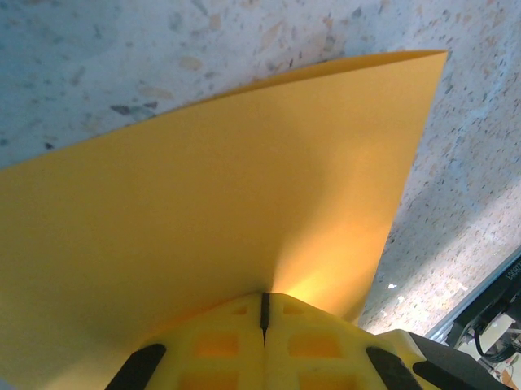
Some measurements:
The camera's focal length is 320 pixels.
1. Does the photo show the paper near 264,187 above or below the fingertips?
In the photo, the paper near 264,187 is above the fingertips.
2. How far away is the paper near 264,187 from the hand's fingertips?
About 4.4cm straight-line.
